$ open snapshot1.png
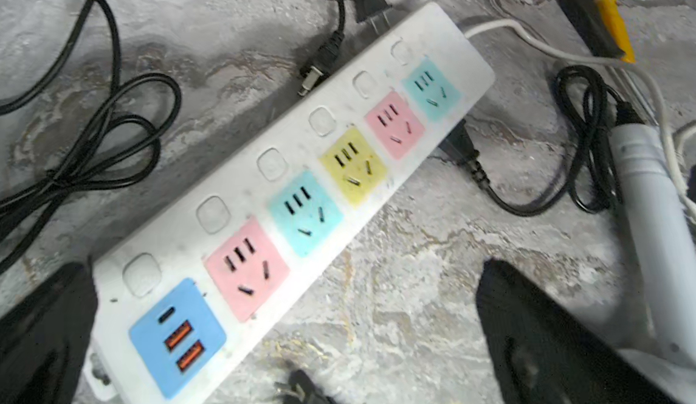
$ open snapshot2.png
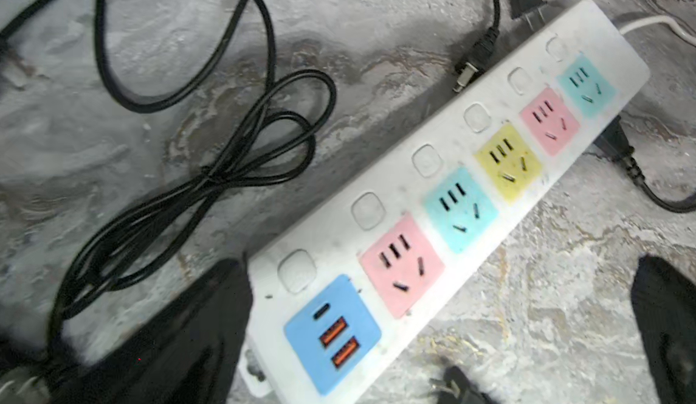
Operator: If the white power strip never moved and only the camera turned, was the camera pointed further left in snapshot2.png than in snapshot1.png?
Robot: yes
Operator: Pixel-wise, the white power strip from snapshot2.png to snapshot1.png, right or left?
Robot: left
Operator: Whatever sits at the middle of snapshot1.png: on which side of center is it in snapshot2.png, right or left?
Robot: right
